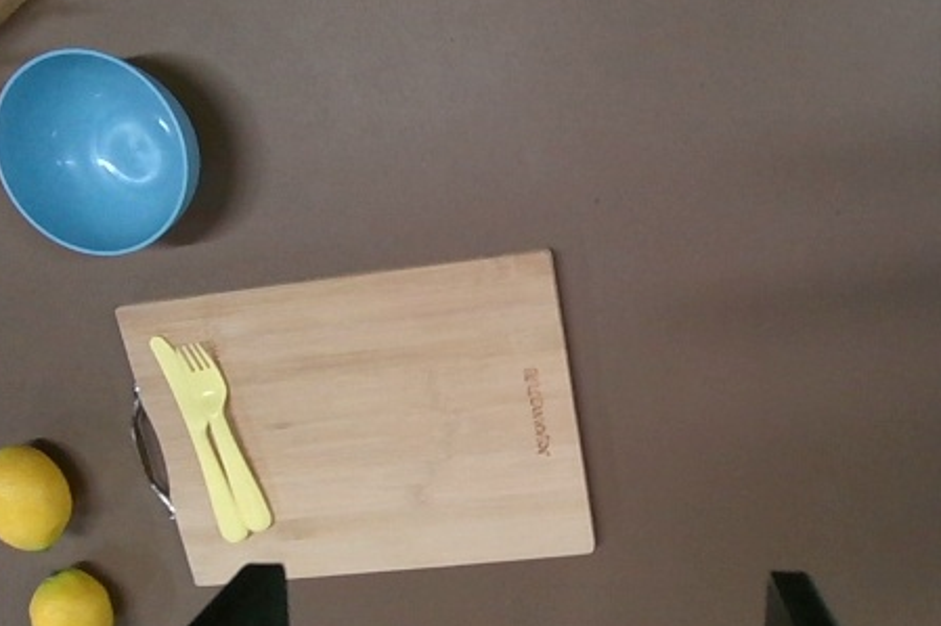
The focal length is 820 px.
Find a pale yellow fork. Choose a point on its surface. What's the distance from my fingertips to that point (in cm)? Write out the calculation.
Where the fingertips would meet: at (527, 617), depth ~ 16.4 cm
Pale yellow fork: at (206, 379), depth ~ 60.8 cm
Forward = object depth - fingertip depth = 60.8 - 16.4 = 44.4 cm
Right of the fingertips ~ -26.9 cm
Down from the fingertips ~ -1.0 cm
Distance = sqrt(forward**2 + right**2 + down**2) = sqrt(44.4**2 + (-26.9)**2 + (-1.0)**2) = 51.9 cm
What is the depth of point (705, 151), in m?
0.560
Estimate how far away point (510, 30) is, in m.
0.548
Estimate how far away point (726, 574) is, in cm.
64.1
